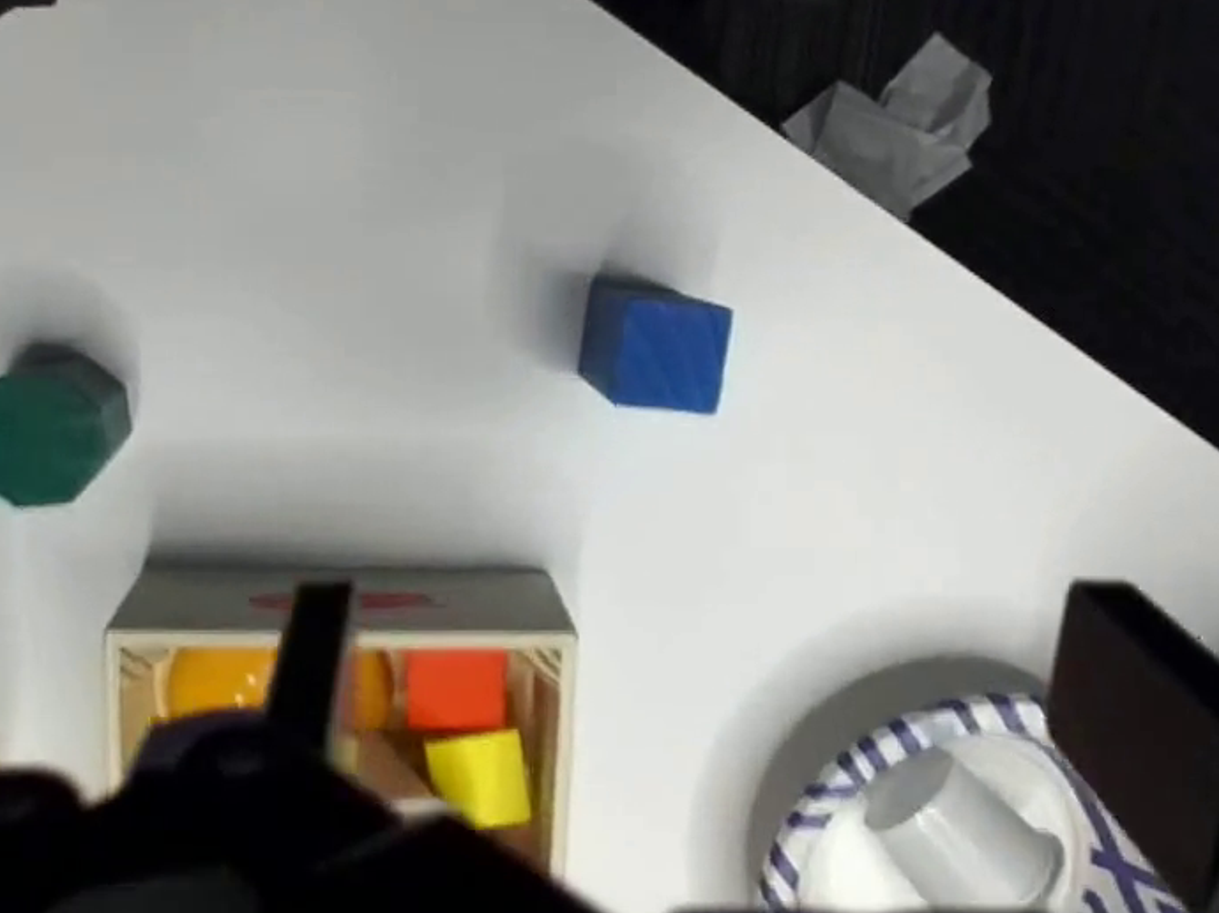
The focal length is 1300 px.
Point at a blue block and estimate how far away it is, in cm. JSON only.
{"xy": [654, 332], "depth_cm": 36.7}
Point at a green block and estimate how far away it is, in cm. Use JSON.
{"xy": [50, 417], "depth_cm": 35.8}
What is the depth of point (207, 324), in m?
0.400
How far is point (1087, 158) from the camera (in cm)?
124.8
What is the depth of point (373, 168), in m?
0.394
